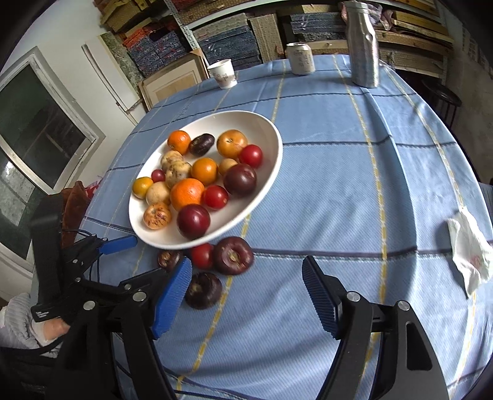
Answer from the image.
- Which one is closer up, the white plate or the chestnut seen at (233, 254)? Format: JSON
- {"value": "chestnut"}
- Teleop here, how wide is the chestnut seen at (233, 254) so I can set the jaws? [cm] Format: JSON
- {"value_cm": 4}
